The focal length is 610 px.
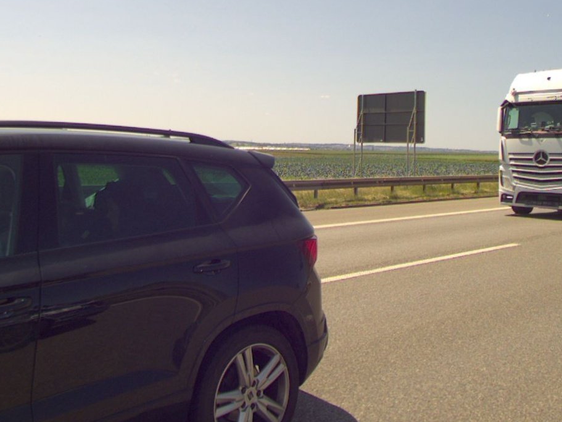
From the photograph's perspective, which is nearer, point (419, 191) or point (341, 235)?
point (341, 235)

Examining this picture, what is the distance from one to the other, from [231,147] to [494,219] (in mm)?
13222

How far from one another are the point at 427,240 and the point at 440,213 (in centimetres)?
564

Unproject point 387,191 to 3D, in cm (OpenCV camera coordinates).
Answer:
(362, -67, 2138)

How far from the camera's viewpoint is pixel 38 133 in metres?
3.50

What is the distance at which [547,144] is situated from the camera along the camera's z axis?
1617 centimetres

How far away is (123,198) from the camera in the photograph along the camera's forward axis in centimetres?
299

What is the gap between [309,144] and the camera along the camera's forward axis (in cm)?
380

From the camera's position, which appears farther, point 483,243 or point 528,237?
point 528,237

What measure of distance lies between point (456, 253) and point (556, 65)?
30.4ft

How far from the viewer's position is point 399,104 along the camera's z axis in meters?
25.2

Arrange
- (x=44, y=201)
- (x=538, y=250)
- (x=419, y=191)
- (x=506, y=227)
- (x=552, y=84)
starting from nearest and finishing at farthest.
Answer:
1. (x=44, y=201)
2. (x=538, y=250)
3. (x=506, y=227)
4. (x=552, y=84)
5. (x=419, y=191)

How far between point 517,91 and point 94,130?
51.8 feet

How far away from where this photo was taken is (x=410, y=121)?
2476 cm

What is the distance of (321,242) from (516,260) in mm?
3027

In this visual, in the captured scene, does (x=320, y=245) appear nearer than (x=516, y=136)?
Yes

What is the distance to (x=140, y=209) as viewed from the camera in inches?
118

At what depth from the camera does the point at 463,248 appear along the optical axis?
10.3 meters

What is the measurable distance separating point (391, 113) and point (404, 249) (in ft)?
53.9

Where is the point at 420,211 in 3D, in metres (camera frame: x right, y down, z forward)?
(3.76, -0.03, 17.06)

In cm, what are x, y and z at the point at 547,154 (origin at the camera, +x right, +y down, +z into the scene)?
(678, -141, 1617)

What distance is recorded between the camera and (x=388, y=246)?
34.1 feet

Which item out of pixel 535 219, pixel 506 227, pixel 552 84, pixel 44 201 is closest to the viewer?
pixel 44 201
